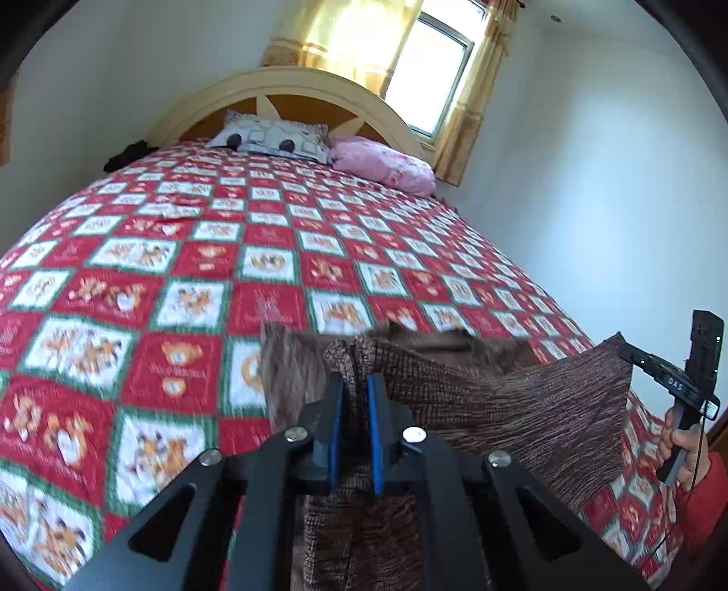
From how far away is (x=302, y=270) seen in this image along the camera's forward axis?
40.3 centimetres

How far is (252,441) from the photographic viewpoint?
192 millimetres

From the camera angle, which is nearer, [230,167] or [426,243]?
[426,243]

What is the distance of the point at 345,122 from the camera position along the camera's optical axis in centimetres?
140.4

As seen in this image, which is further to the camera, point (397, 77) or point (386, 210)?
point (397, 77)

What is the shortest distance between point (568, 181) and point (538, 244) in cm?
52.5

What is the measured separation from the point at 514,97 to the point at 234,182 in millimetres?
2274

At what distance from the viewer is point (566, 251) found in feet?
4.626

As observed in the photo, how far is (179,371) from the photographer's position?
21.5 cm

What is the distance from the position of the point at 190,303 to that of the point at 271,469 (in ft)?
0.942

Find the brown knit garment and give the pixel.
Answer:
(537, 405)

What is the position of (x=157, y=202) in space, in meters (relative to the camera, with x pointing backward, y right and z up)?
(-0.464, -0.438, 0.239)

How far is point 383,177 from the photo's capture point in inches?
50.62

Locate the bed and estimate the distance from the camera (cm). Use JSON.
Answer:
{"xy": [273, 255], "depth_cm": 40.8}

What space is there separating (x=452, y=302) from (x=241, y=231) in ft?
1.313

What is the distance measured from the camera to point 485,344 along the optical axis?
0.370 metres

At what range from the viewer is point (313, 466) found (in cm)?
6.4

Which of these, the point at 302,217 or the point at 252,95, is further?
the point at 252,95

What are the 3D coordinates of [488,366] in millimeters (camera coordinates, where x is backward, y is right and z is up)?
(-346, 182, -77)
